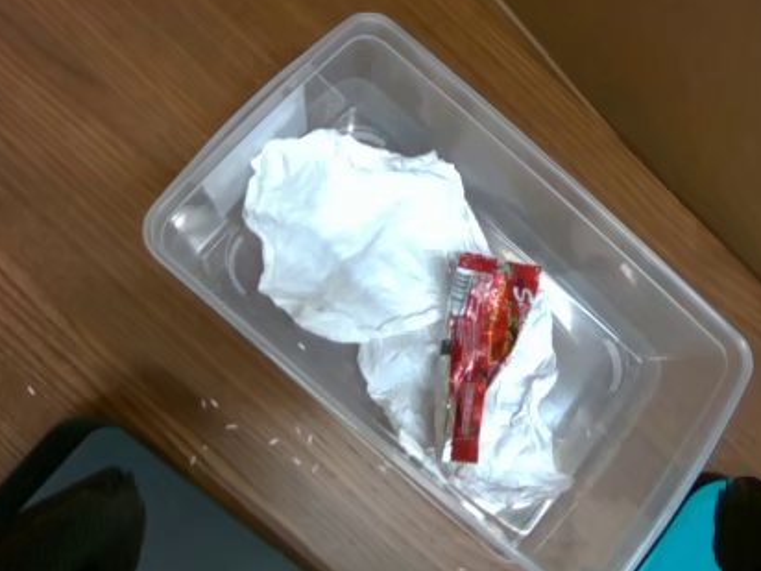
Query: would 18 cm of forward travel leave the gripper short of the red wrapper at (494,285)
Return a boolean.
Result: true
Query: Should the TCP slide left or right to align with the red wrapper at (494,285)?
Result: right
